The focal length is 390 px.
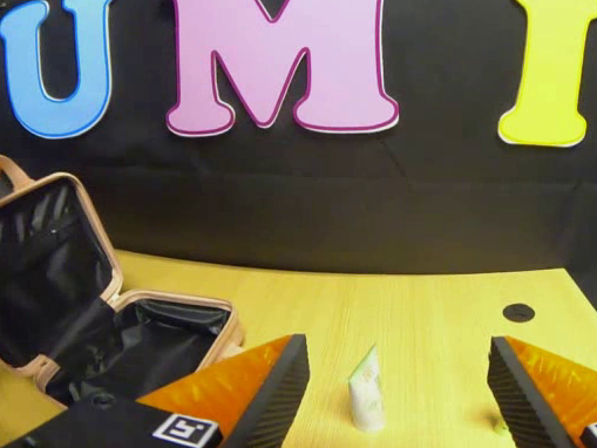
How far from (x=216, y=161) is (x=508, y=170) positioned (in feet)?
1.567

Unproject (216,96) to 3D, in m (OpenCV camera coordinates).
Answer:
(-0.132, -0.210, 0.530)

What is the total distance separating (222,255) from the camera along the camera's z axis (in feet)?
2.483

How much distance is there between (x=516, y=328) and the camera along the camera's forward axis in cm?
51.0

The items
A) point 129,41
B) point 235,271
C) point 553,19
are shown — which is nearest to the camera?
point 553,19

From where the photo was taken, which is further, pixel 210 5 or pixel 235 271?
pixel 235 271

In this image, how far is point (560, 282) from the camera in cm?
59.5

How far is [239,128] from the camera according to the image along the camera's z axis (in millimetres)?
557

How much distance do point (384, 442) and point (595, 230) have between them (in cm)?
58.6

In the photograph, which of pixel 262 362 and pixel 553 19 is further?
pixel 553 19

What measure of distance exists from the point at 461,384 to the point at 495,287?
0.270 metres

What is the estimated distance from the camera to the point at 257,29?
464 millimetres

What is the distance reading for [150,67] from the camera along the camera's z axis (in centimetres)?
51.8

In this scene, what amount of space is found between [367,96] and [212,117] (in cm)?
23.9

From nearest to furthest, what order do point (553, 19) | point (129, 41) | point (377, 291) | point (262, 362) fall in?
1. point (262, 362)
2. point (553, 19)
3. point (129, 41)
4. point (377, 291)

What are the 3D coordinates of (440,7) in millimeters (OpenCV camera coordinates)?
(182, -341, 411)

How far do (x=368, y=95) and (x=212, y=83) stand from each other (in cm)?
23.6

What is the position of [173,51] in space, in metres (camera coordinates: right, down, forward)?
(-0.210, -0.286, 0.500)

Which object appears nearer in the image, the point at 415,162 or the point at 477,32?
the point at 477,32

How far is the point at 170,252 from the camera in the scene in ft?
2.585

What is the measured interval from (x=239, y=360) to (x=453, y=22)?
0.526 meters

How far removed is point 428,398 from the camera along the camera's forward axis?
42.1 centimetres

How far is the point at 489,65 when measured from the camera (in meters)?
0.442
